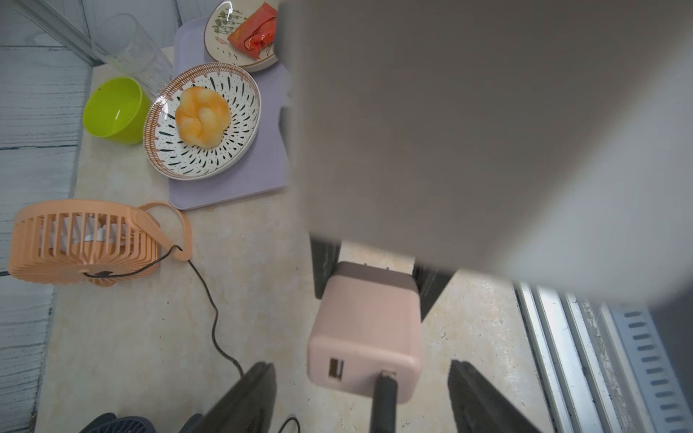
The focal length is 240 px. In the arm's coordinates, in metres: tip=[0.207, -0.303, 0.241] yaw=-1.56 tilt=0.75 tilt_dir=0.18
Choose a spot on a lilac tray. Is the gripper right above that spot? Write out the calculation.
Lilac tray: pixel (258, 173)
Going straight down, the gripper lands at: (354, 365)
Gap right in the picture ≈ -0.187 m
Gap up in the picture ≈ 0.202 m
Picture right, in the arm's axes = (cos(yaw), sin(yaw)) = (cos(-1.56), sin(-1.56)) = (0.011, -1.000)
Picture up, in the arm's axes = (-sin(yaw), cos(yaw)) = (1.000, 0.011)
Move = gap right * picture right + gap up * picture up = -0.187 * (0.011, -1.000) + 0.202 * (1.000, 0.011) = (0.200, 0.189) m
Target = tip + move = (0.207, -0.303) + (0.200, 0.189) = (0.407, -0.114) m
Distance to move = sqrt(0.200^2 + 0.189^2) = 0.275 m
Lined up (within 0.02 m)? 0.275 >= 0.02, so no
